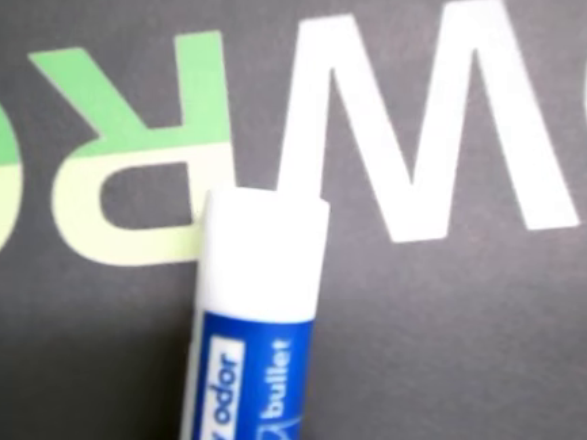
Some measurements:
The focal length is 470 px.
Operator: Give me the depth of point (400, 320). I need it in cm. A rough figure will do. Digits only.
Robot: 8
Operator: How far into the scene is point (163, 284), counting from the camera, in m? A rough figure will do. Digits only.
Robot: 0.08
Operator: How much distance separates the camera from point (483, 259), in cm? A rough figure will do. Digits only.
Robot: 8
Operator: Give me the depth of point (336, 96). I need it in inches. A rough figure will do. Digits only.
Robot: 3
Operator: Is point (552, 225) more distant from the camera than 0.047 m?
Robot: Yes
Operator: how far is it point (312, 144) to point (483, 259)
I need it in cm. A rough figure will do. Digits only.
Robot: 3
